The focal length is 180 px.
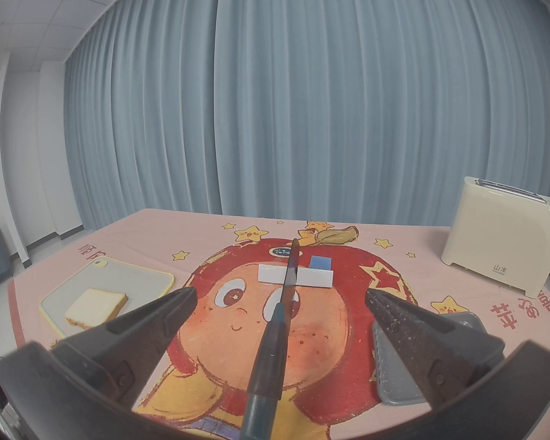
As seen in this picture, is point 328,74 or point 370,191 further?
point 370,191

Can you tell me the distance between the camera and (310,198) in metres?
0.969

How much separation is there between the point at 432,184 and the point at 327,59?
846 mm

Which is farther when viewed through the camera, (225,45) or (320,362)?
(225,45)

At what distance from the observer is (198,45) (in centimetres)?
73.7

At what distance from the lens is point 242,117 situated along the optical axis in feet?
2.914

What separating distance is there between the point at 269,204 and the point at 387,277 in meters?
0.854

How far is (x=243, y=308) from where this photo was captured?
235mm

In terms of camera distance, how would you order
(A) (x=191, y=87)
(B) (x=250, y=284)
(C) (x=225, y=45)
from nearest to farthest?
(B) (x=250, y=284)
(C) (x=225, y=45)
(A) (x=191, y=87)

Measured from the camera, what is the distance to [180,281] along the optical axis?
28.2 cm

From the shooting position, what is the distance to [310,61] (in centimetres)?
68.2

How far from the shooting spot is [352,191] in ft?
2.885

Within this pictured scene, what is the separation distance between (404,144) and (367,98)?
0.947ft

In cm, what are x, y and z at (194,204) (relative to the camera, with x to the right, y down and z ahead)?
(-56.5, -10.2, 119.4)

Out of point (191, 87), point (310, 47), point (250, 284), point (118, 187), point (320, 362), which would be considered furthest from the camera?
point (118, 187)

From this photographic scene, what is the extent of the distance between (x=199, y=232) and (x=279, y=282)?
0.905ft

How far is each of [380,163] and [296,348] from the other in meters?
0.904

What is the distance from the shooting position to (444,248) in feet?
0.879

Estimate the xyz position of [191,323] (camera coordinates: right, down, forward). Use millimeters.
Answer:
(-110, 137, 209)

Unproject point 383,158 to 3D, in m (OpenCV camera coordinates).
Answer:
(0.550, -0.305, 0.785)

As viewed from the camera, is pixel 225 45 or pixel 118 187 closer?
pixel 225 45

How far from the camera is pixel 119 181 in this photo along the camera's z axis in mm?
1392

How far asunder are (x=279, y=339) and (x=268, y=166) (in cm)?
94.1
